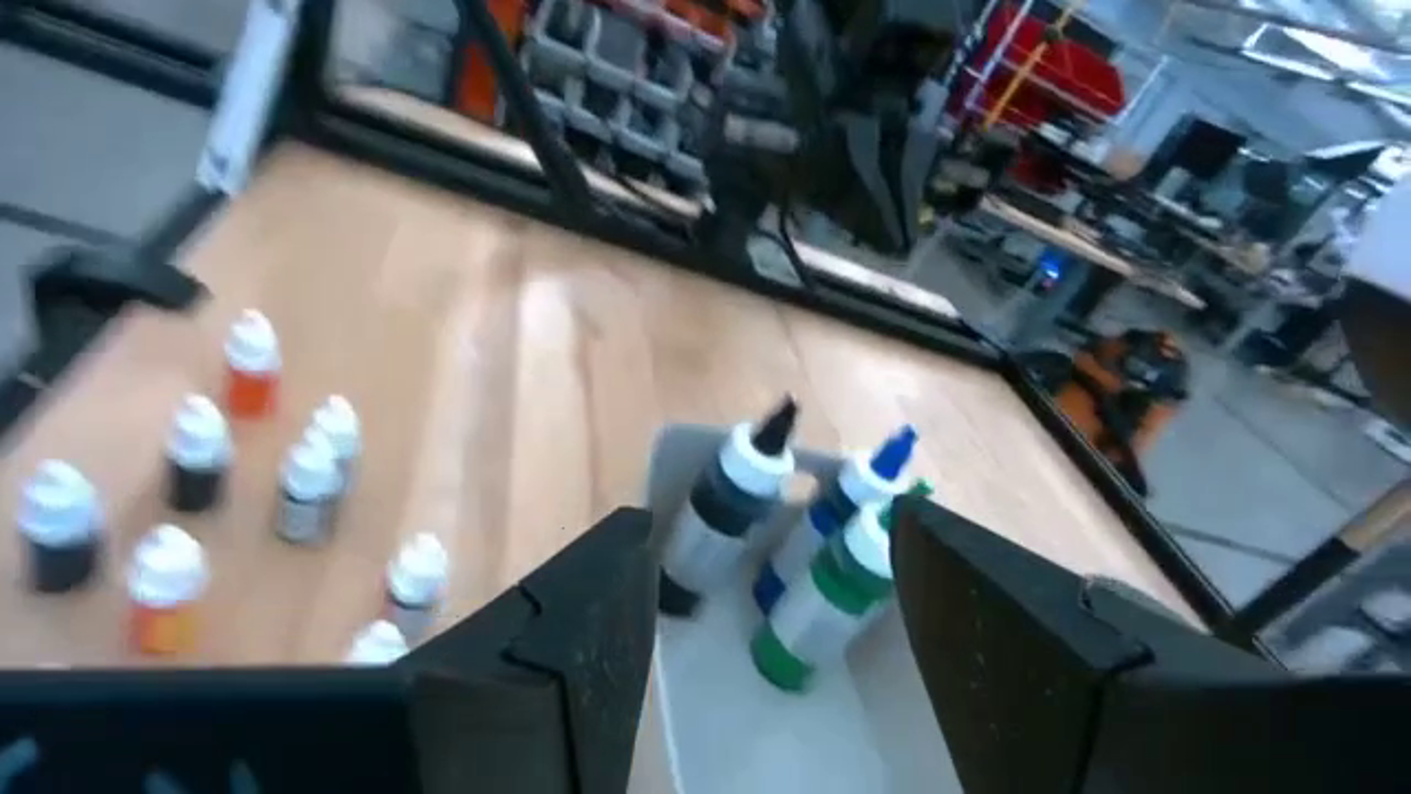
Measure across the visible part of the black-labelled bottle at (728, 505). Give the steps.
Physical span ≈ 2.9 cm
Opposite edges: (695, 485), (755, 522)
Span in the image = √((755 − 695)² + (522 − 485)²) = 70 px
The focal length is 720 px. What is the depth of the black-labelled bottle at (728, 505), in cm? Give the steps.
Depth = focal length × physical span / span in the image = 720 × 2.9 / 70 = 29.8 cm
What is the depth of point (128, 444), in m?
0.28
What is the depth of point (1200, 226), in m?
4.04
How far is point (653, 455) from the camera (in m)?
0.29
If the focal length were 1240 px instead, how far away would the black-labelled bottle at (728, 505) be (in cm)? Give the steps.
Depth = focal length × physical span / span in the image = 1240 × 2.9 / 70 = 51.4 cm
